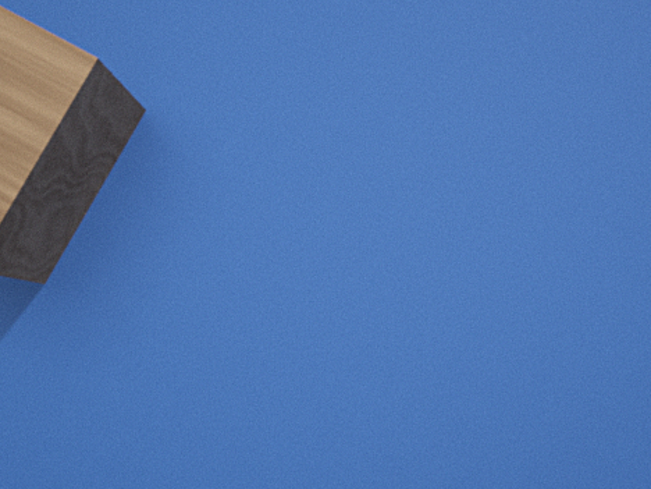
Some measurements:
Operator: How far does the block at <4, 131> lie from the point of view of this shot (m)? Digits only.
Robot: 0.133
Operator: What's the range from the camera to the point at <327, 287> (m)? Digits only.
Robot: 0.156
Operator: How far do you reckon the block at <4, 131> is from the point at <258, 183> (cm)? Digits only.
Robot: 4.9
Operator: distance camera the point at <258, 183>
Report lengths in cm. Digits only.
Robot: 16.0
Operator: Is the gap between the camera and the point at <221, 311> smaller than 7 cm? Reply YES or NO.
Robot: NO
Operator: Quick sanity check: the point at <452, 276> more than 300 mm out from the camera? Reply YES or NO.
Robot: NO
